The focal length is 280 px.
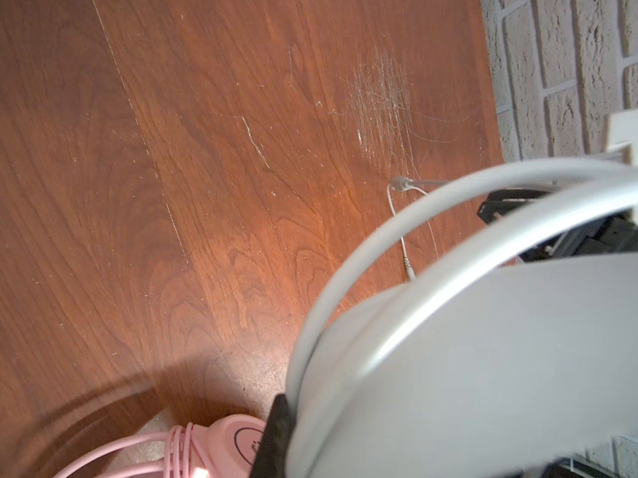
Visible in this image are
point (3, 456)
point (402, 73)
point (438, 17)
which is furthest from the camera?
point (438, 17)

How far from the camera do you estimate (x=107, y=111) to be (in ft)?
0.700

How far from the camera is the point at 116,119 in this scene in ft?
0.710

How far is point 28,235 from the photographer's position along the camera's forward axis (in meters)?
0.185

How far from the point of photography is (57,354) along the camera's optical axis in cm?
19.3

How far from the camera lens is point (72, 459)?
19.7 centimetres

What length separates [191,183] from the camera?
9.80 inches

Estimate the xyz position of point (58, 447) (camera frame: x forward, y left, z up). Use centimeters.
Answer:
(19.2, 20.1, -15.0)

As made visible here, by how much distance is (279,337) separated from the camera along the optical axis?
299 millimetres

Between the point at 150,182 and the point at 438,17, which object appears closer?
the point at 150,182

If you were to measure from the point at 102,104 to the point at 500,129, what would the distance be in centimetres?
67.5

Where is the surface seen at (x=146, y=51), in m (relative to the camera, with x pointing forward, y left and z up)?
(0.229, 0.149, 0.150)

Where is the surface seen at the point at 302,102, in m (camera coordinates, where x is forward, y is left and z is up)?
(0.317, 0.020, 0.143)

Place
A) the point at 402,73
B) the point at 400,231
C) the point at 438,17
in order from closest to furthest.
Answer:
the point at 400,231 < the point at 402,73 < the point at 438,17

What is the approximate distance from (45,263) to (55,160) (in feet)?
0.239

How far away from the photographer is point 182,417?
0.243 m

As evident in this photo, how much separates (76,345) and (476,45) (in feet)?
2.233

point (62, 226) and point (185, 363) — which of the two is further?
point (185, 363)

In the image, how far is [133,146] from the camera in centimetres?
22.3

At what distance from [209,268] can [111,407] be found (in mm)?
131

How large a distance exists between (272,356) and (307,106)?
0.870ft

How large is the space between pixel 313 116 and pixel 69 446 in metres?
0.363

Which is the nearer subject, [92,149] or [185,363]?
[92,149]
